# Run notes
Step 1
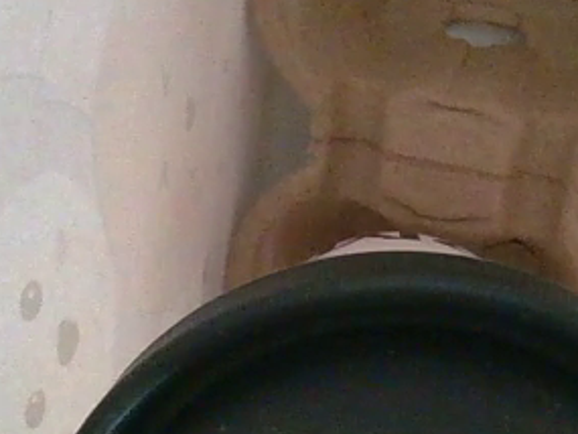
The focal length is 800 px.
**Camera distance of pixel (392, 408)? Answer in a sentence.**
Relative to the camera, pixel (392, 408) sits at a depth of 7.2 centimetres.

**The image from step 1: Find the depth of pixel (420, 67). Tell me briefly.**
In camera coordinates, pixel (420, 67) has a depth of 19.5 centimetres.

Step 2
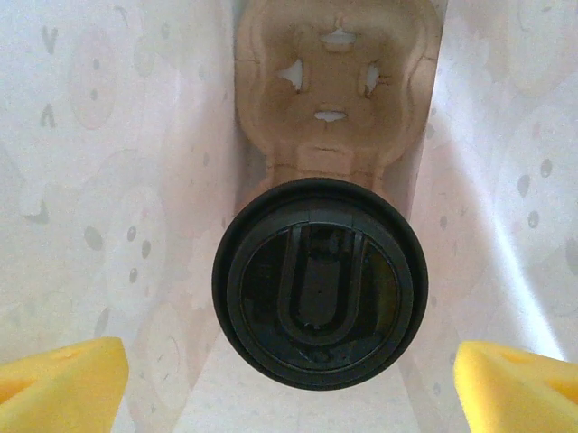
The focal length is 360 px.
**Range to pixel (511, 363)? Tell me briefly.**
Pixel (511, 363) appears at a camera distance of 7.5 centimetres.

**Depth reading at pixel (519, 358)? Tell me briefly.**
Pixel (519, 358) sits 7.8 centimetres from the camera.

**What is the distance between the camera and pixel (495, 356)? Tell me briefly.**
In camera coordinates, pixel (495, 356) has a depth of 7.8 centimetres.

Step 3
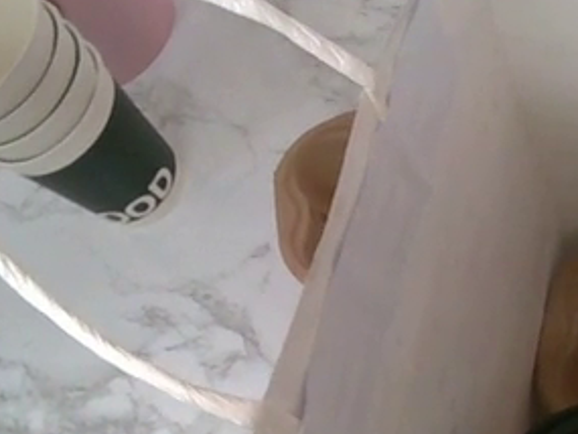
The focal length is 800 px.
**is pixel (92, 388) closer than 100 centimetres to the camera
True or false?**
true

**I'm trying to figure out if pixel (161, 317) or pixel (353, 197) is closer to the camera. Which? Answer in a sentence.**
Of pixel (161, 317) and pixel (353, 197), the one in front from the camera's view is pixel (353, 197).

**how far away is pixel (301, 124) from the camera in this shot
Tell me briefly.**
Pixel (301, 124) has a depth from the camera of 54.2 centimetres.

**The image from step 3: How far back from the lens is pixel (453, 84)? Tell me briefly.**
Pixel (453, 84) has a depth from the camera of 22.7 centimetres.

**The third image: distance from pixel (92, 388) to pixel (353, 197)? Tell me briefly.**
The distance from pixel (92, 388) to pixel (353, 197) is 38.1 centimetres.

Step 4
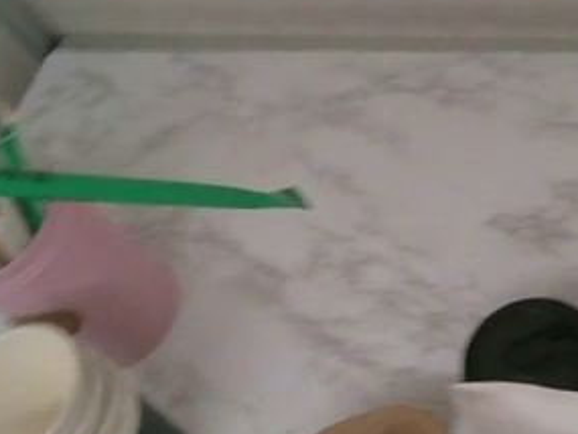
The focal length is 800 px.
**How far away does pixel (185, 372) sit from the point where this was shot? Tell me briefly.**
The camera depth at pixel (185, 372) is 63.7 centimetres.

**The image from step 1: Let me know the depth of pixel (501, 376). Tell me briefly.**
Pixel (501, 376) has a depth from the camera of 7.7 centimetres.

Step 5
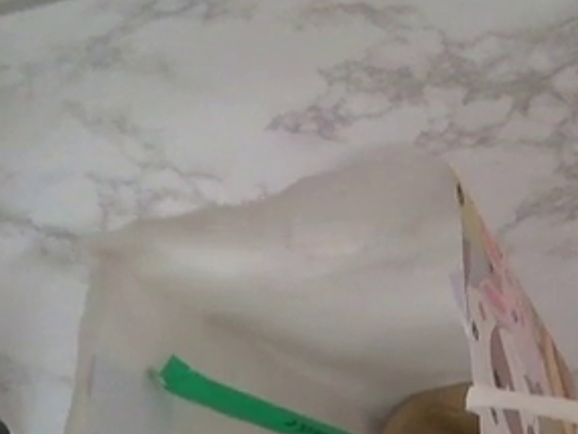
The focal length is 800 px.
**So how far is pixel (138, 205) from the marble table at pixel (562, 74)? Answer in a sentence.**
Between pixel (138, 205) and the marble table at pixel (562, 74), the distance is 31.5 centimetres.

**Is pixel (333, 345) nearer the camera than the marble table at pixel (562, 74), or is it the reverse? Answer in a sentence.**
Comparing how far pixel (333, 345) and the marble table at pixel (562, 74) are from the camera, the nearer is pixel (333, 345).

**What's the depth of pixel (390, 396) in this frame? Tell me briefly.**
Pixel (390, 396) sits 39.7 centimetres from the camera.

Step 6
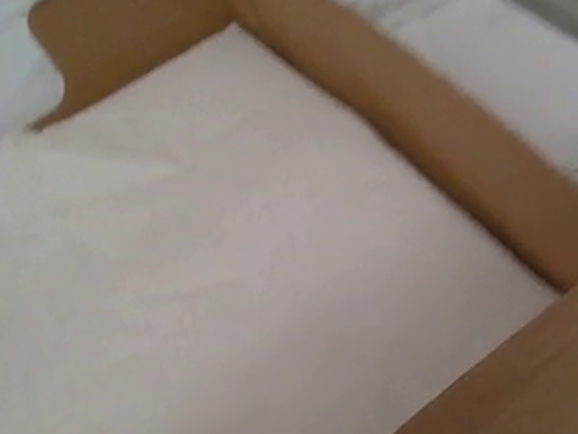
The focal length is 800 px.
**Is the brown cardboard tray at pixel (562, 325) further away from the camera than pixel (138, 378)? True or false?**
false

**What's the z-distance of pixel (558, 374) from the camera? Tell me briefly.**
The camera is separated from pixel (558, 374) by 13.1 centimetres.

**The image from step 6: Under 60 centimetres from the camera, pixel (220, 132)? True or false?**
true

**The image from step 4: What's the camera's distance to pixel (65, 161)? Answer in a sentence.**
The estimated depth of pixel (65, 161) from the camera is 83.6 centimetres.

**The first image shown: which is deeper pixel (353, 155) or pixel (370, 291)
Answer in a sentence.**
Between pixel (353, 155) and pixel (370, 291), the object deeper in the scene is pixel (353, 155).

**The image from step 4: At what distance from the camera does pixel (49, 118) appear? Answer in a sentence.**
From where the picture was taken, pixel (49, 118) is about 88.7 centimetres away.

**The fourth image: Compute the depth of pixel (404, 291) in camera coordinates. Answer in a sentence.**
From the look of it, pixel (404, 291) is 59.3 centimetres from the camera.

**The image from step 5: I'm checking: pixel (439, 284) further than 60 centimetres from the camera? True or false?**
false

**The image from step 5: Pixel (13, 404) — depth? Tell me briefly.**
The picture puts pixel (13, 404) at a depth of 58.3 centimetres.

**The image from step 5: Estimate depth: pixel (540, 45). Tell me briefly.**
In camera coordinates, pixel (540, 45) has a depth of 51.7 centimetres.

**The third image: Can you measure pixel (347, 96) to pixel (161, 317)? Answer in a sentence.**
Measured point to point, pixel (347, 96) and pixel (161, 317) are 18.8 centimetres apart.

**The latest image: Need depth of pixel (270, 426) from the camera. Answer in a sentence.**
The estimated depth of pixel (270, 426) from the camera is 17.5 centimetres.

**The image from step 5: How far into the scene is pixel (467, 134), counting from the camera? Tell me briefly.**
The camera is separated from pixel (467, 134) by 51.2 centimetres.

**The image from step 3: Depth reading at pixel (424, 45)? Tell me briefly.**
Pixel (424, 45) sits 20.6 centimetres from the camera.

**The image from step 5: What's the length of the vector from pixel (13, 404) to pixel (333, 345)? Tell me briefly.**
The straight-line distance between pixel (13, 404) and pixel (333, 345) is 35.3 centimetres.

